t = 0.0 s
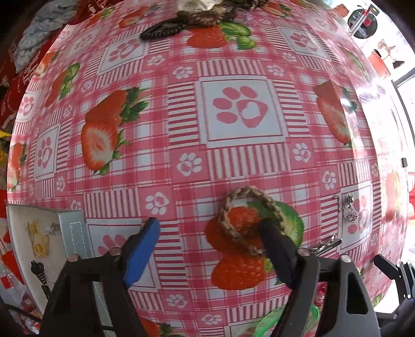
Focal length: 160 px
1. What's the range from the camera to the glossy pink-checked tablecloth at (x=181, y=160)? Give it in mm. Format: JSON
{"estimate_mm": 122}
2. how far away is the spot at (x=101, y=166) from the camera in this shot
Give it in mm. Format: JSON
{"estimate_mm": 123}
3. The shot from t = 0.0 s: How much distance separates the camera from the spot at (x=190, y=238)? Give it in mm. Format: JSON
{"estimate_mm": 117}
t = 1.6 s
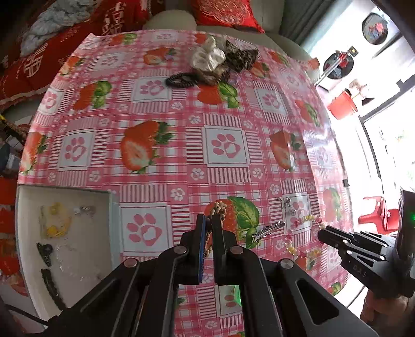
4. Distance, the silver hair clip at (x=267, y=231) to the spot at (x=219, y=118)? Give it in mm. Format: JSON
{"estimate_mm": 199}
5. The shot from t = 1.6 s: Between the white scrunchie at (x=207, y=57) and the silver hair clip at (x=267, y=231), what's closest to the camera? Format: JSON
{"estimate": "silver hair clip"}
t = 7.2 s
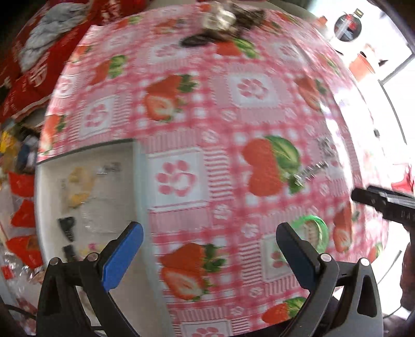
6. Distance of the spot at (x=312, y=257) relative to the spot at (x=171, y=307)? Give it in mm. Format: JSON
{"estimate_mm": 199}
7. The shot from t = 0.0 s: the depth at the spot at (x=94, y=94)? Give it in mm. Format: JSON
{"estimate_mm": 130}
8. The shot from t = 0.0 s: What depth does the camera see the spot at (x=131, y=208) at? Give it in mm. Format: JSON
{"estimate_mm": 119}
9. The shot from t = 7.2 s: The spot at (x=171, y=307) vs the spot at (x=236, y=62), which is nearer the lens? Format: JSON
{"estimate": "spot at (x=171, y=307)"}
